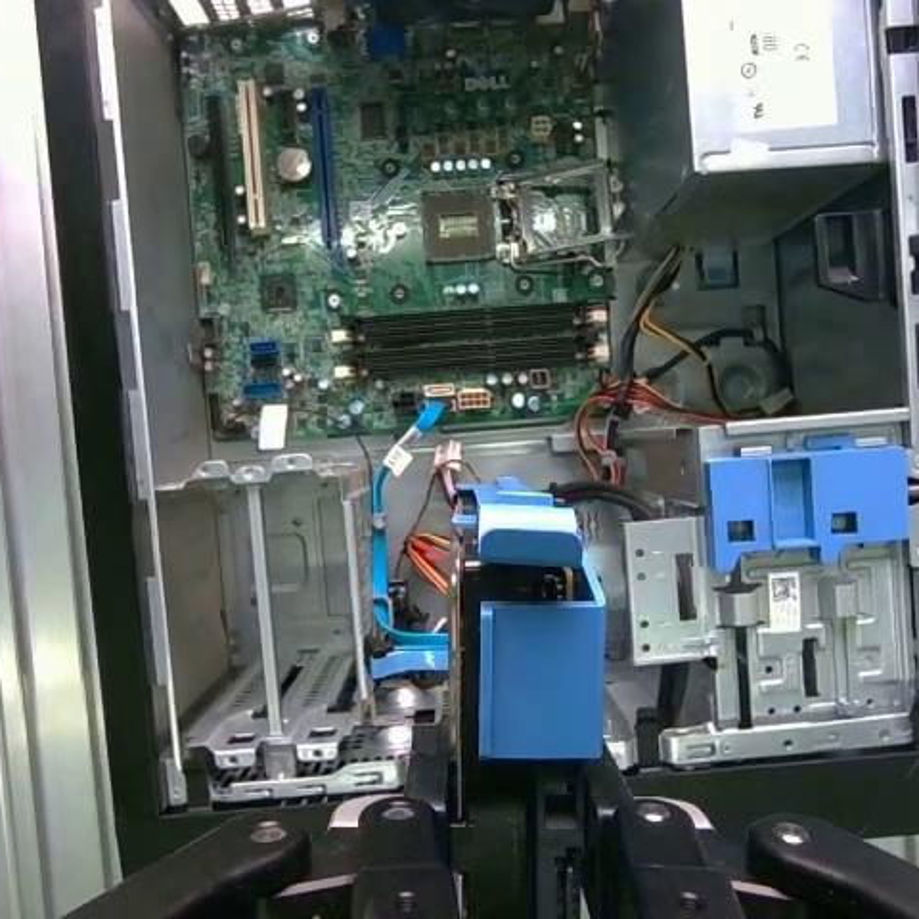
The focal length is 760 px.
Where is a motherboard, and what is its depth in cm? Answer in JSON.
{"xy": [399, 182], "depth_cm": 44.9}
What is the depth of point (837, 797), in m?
0.31
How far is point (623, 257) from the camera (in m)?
0.45
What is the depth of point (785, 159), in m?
0.31
